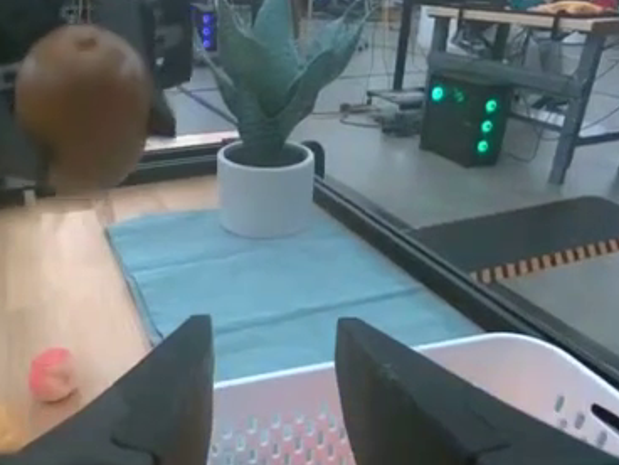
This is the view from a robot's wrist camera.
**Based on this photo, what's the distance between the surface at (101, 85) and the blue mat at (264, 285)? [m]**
roughly 0.296 m

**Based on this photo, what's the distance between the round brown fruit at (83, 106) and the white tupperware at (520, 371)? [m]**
roughly 0.228 m

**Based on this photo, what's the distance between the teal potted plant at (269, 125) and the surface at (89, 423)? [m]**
roughly 0.483 m

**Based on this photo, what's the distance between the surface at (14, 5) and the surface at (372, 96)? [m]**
roughly 4.083 m

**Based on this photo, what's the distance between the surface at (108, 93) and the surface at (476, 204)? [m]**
roughly 2.833 m

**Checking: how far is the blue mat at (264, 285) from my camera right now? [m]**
roughly 0.468 m

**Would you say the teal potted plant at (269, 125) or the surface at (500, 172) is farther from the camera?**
the surface at (500, 172)

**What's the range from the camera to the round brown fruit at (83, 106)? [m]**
roughly 0.190 m

